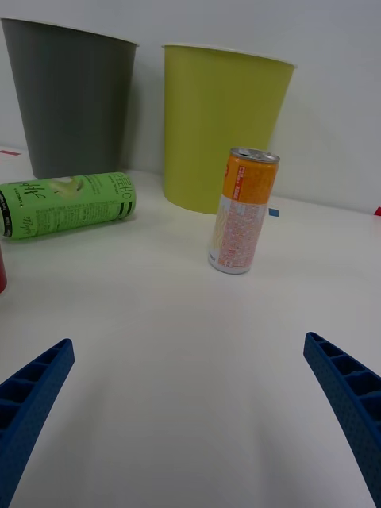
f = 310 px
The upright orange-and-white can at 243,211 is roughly 5.0 centimeters across.
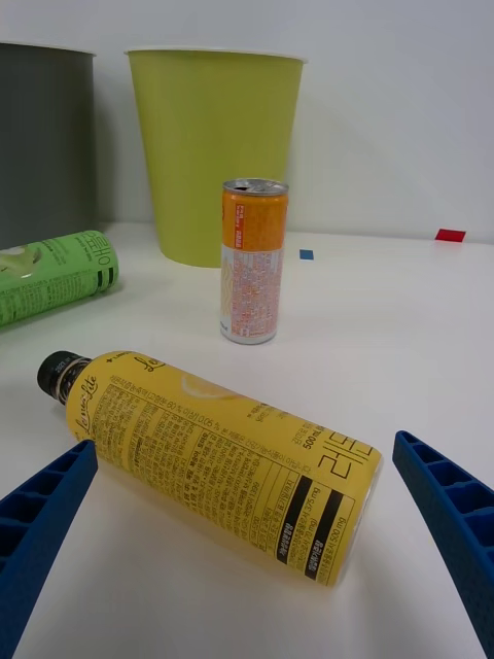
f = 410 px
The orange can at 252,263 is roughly 5.0 centimeters across.
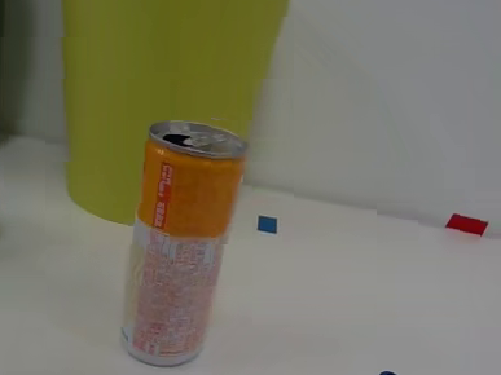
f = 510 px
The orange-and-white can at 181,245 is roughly 4.8 centimeters across.
